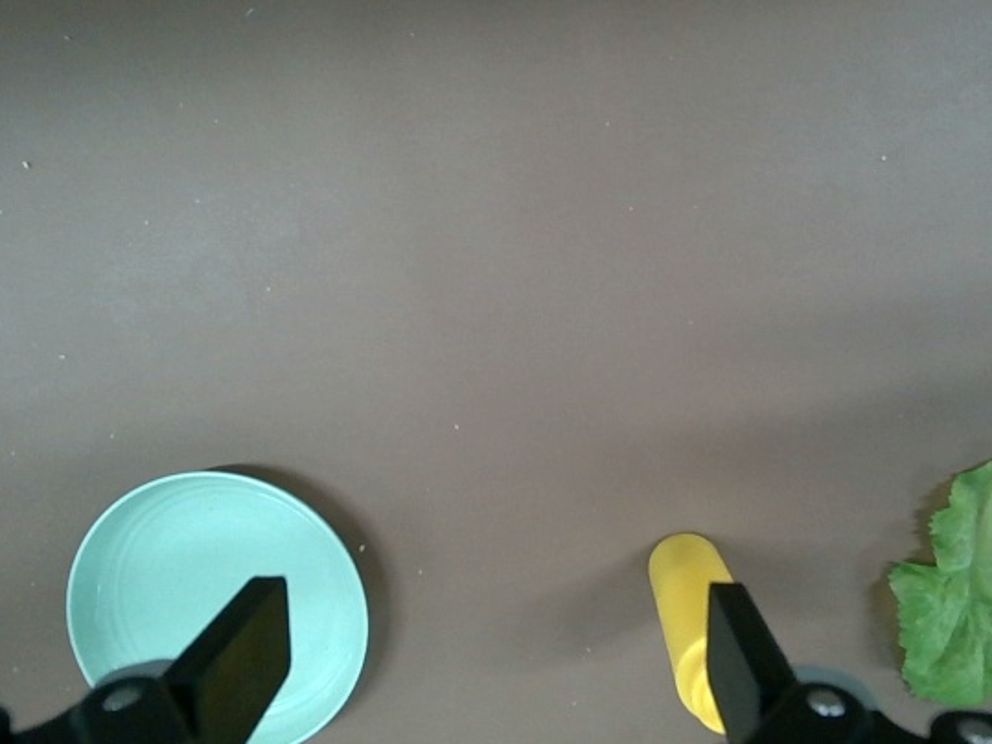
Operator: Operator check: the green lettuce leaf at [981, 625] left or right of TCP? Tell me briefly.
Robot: Right, I think.
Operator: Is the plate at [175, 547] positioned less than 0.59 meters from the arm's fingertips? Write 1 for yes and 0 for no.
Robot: 1
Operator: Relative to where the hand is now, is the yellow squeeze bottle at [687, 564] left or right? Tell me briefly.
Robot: Right for the yellow squeeze bottle at [687, 564].
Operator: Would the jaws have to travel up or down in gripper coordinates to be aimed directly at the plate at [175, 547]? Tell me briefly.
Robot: Shift down.
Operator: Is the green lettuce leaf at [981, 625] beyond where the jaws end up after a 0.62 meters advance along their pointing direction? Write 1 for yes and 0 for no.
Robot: 0
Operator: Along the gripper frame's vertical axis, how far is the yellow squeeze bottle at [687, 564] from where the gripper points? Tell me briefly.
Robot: Shift 0.105 meters down.
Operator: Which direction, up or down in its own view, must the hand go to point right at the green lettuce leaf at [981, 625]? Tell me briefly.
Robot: Shift down.
